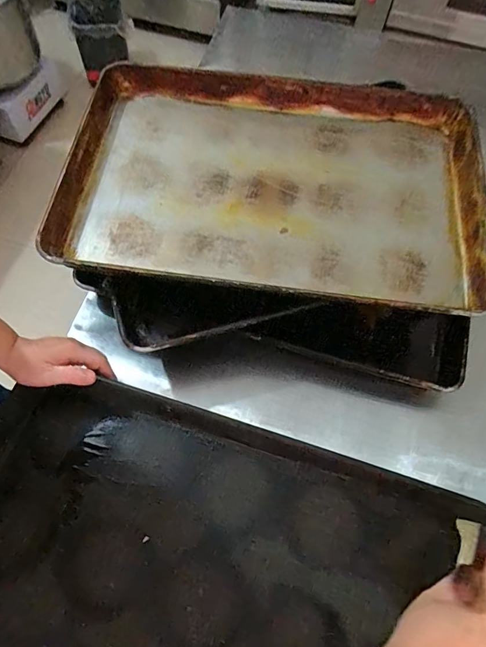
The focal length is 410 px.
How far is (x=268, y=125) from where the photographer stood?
0.763 m

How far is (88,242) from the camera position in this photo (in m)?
0.602

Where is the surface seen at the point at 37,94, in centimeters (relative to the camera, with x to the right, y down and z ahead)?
(-98.7, -108.3, 203.4)

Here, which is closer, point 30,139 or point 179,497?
point 179,497

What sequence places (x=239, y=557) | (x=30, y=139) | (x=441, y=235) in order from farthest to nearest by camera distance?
(x=30, y=139) → (x=441, y=235) → (x=239, y=557)

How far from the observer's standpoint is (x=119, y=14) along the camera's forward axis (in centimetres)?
213.4

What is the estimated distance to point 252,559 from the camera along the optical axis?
45.9 cm

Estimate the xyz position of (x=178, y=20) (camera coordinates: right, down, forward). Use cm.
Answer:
(-34.4, -157.1, 230.2)

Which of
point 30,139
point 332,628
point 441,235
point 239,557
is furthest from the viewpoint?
point 30,139

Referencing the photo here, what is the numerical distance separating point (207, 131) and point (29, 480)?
0.615m

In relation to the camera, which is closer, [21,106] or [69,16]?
[21,106]

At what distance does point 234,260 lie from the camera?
0.600m

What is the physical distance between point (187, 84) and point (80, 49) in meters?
1.893

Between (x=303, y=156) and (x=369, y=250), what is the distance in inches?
8.38

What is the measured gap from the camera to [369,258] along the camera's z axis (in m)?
0.608

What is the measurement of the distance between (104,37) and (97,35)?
0.042 metres

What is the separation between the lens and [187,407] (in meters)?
0.503

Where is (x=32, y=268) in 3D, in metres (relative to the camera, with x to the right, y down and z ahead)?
(-0.975, -0.249, 1.903)

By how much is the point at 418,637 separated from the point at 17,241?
2.070 meters

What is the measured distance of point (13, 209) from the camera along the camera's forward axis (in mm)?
1913

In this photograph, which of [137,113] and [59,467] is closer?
[59,467]

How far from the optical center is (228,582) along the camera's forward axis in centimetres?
44.2

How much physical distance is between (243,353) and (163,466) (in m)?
0.211
